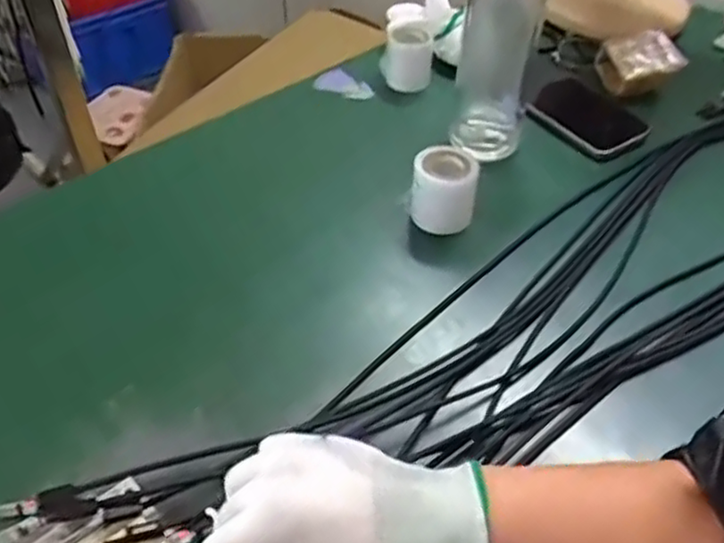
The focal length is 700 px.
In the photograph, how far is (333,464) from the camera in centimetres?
31.9

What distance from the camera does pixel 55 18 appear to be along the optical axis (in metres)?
1.017

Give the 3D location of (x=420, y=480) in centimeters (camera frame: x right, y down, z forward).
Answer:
(2.6, 9.4, 31.3)

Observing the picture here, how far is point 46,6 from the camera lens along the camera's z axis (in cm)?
100.3

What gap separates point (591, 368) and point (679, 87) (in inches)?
15.14

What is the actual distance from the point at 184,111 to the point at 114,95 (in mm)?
217

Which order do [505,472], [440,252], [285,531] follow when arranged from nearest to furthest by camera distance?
[285,531]
[505,472]
[440,252]

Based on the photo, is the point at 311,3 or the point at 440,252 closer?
the point at 440,252

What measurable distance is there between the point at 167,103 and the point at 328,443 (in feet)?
4.938

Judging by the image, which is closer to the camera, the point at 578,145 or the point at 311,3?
the point at 578,145

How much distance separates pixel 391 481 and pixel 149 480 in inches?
6.61

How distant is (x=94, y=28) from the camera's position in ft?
5.805

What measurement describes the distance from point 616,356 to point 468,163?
18.5 cm

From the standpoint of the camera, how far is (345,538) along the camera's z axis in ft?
0.960

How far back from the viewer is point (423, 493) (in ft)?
0.995

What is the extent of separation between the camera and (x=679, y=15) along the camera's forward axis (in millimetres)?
756

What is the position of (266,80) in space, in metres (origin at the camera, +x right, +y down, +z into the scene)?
(-0.206, -0.414, 1.530)

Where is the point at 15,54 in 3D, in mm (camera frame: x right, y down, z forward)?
(-502, -314, 1043)

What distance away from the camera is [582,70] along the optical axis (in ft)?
2.473

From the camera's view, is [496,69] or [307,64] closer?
[496,69]

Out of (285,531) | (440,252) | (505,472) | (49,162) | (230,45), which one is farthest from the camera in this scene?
(230,45)

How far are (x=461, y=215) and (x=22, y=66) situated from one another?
808 millimetres

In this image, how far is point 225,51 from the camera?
66.08 inches
